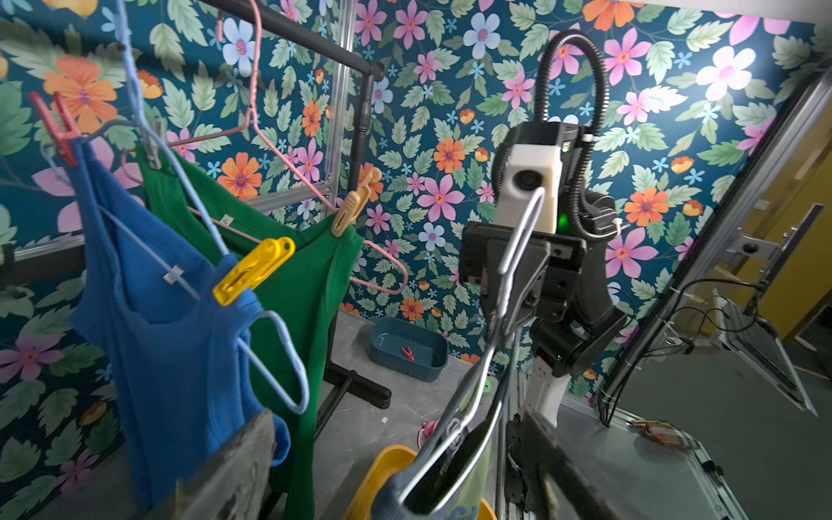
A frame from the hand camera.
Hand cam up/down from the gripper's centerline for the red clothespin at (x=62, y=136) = up
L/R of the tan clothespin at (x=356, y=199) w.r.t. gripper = left
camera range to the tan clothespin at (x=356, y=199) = 10.9 inches
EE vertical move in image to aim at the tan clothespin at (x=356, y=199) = up
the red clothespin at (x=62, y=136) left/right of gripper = left
